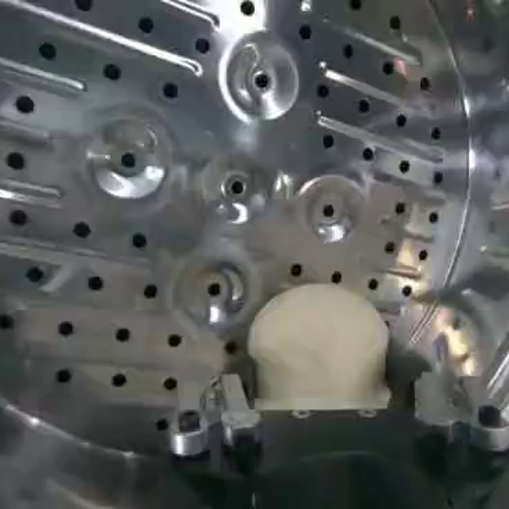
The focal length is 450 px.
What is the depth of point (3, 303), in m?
0.192
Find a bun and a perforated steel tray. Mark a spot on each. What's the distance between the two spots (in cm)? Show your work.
Bun: pixel (317, 343), depth ≈ 19.5 cm
Perforated steel tray: pixel (119, 180), depth ≈ 19.9 cm
Offset across the image ≈ 11.3 cm
Depth offset = 19.9 − 19.5 = 0.4 cm
Straight-line distance = √(offset across the image² + depth offset²) = √(11.3² + 0.4²) = 11.3 cm
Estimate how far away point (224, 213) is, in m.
0.220
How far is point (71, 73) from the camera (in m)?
0.184
